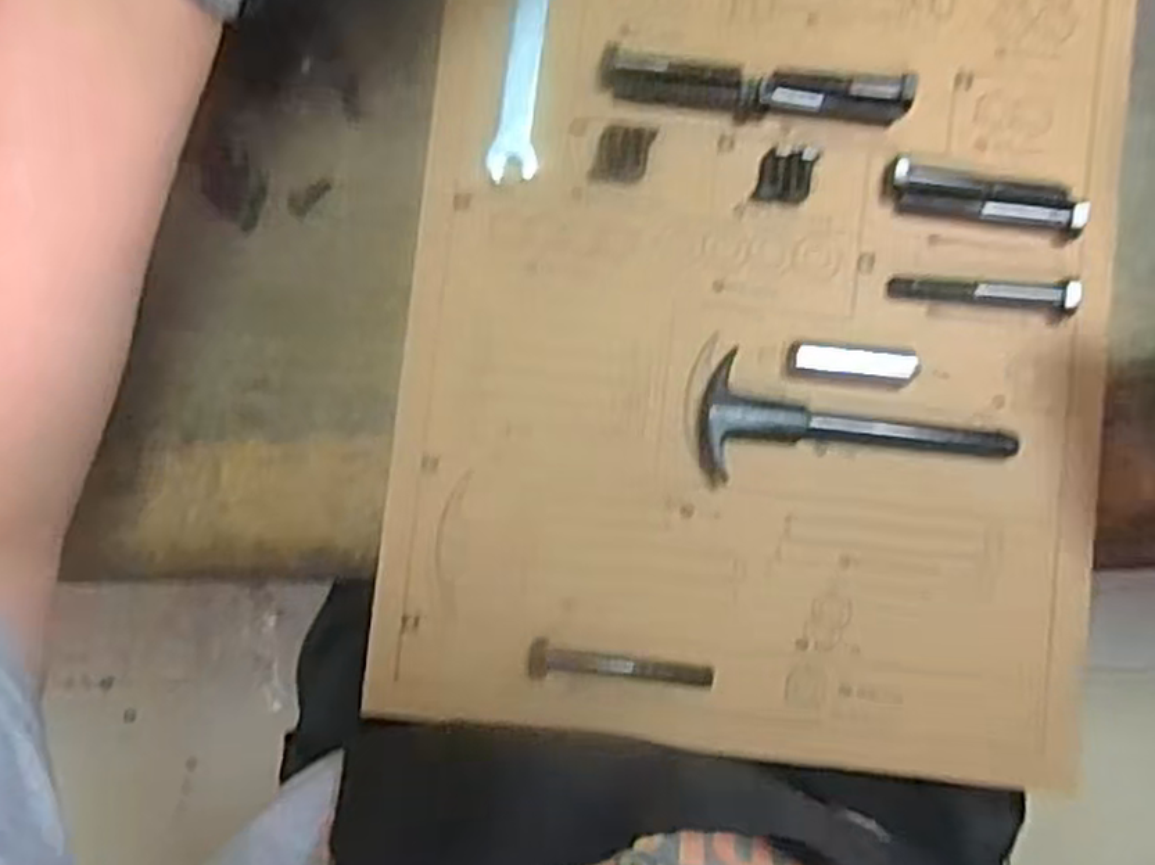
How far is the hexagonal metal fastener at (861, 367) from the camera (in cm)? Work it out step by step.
Edge pixels: (788, 358), (919, 370)
Actual size ≈ 5.6 cm
Size in pixels = sqrt((919 - 788)^2 + (370 - 358)^2) = 132 px
Focal length ≈ 980 px
Distance from the camera = focal length * actual size / size in pixels = 980 * 5.6 / 132 = 41.6 cm
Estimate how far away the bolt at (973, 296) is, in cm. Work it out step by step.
Edge pixels: (886, 294), (1082, 298)
Actual size ≈ 8.2 cm
Size in pixels = sqrt((1082 - 886)^2 + (298 - 294)^2) = 196 px
Distance from the camera = focal length * actual size / size in pixels = 980 * 8.2 / 196 = 41.0 cm
